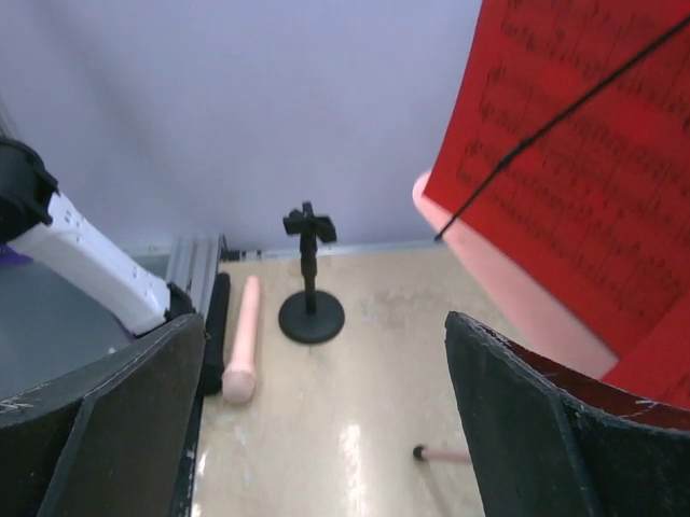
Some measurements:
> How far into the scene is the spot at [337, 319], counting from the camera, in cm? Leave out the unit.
76.7
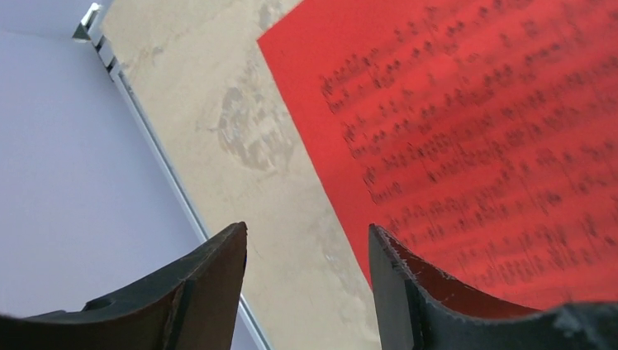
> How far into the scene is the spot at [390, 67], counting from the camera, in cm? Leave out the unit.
22.7
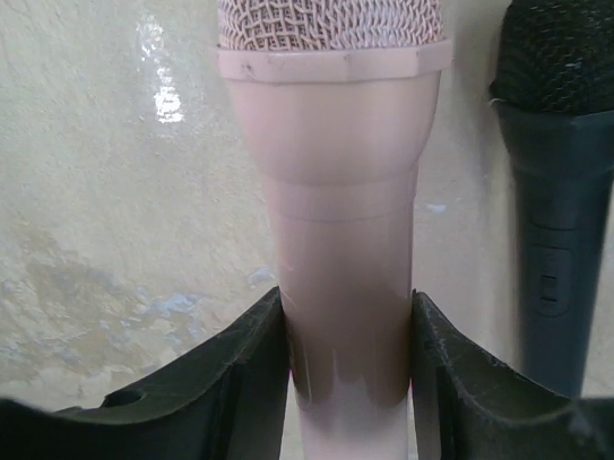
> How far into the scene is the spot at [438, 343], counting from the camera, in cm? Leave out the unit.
9.7
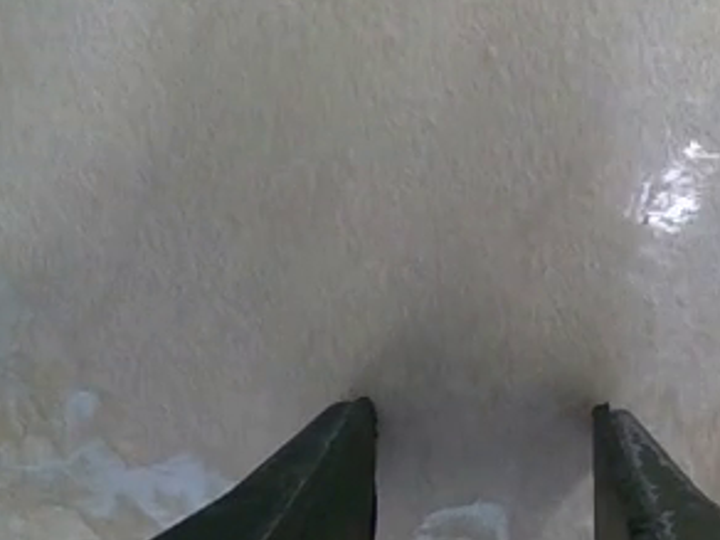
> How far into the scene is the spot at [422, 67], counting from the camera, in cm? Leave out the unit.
13.1
